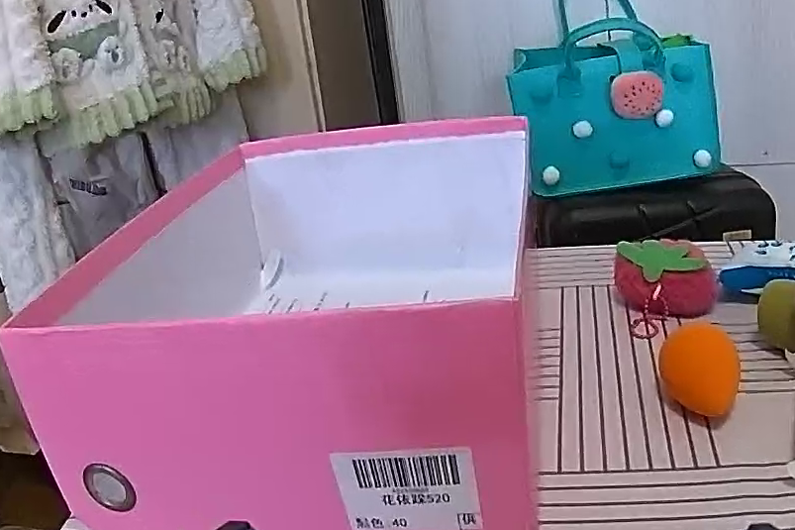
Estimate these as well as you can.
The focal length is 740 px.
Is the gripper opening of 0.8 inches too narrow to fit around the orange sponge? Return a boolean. true
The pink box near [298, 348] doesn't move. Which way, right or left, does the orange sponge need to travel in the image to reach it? left
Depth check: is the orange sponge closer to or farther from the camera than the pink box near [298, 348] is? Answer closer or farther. farther
